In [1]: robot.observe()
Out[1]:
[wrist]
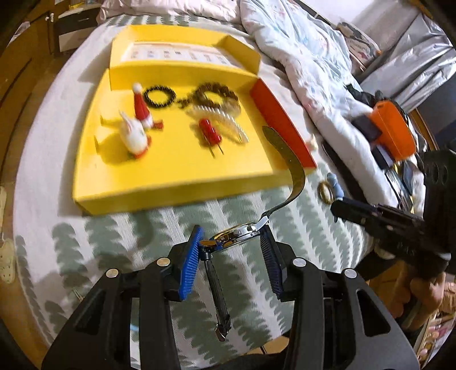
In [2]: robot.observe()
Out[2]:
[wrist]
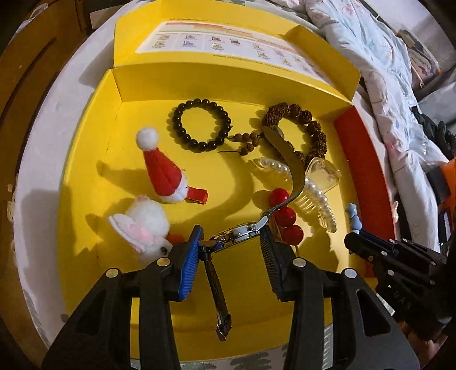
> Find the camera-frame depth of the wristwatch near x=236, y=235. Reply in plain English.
The camera is 4.1 inches from the wristwatch near x=236, y=235.
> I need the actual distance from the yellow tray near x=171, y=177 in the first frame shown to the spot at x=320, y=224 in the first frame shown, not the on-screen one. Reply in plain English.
Around 11.3 inches.
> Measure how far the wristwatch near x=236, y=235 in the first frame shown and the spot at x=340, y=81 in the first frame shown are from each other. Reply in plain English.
Somewhere around 48.5 inches.
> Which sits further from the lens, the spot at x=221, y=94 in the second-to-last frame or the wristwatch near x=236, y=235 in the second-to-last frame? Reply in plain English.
Farther: the spot at x=221, y=94 in the second-to-last frame
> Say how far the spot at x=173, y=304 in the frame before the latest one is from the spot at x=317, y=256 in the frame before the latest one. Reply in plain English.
10.1 inches or so.
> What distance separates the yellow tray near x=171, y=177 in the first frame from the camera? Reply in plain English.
It's roughly 9.1 inches from the lens.
